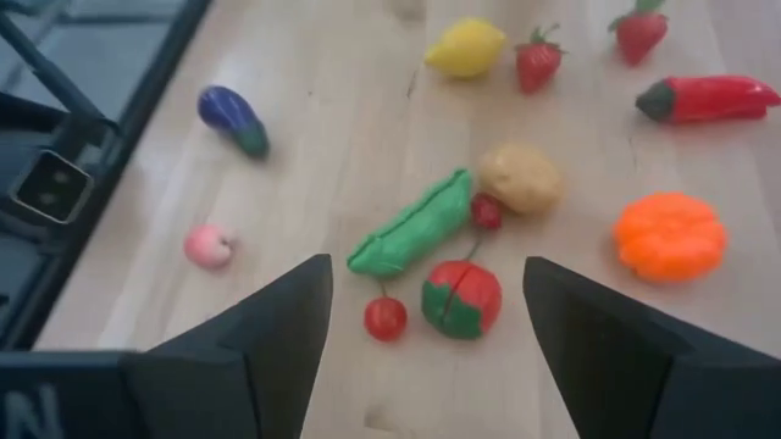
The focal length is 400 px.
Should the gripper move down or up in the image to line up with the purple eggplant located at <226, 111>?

up

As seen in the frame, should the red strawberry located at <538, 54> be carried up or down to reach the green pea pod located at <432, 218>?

down

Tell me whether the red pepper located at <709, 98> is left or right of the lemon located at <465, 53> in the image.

right

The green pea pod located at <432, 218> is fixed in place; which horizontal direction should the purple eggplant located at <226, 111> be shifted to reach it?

right

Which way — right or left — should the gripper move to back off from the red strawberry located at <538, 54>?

left

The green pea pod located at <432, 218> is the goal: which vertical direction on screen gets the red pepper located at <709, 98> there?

down

